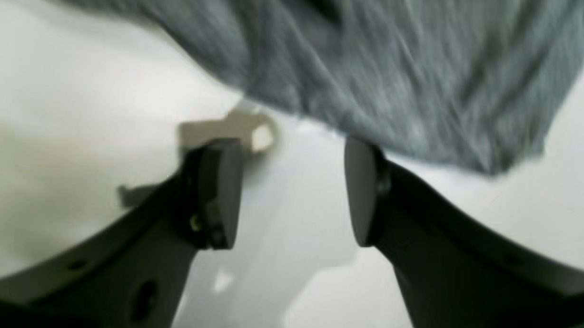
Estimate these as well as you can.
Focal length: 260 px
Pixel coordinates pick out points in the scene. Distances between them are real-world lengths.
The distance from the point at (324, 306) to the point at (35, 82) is twenty-two centimetres.
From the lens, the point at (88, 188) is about twelve centimetres away.
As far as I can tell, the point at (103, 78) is eleven centimetres from the camera.
